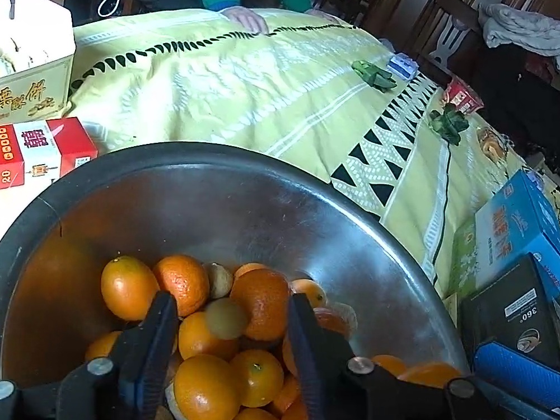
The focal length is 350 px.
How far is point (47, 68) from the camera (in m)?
0.253
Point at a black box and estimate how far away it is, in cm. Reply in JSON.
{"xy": [517, 318], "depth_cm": 20.2}
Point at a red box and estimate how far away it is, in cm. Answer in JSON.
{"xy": [38, 158], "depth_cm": 21.7}
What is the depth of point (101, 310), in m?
0.177
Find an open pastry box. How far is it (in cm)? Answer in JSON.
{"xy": [13, 94], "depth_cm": 23.4}
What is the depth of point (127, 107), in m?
0.337
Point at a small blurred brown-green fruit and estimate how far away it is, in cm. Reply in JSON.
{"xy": [227, 318], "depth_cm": 15.4}
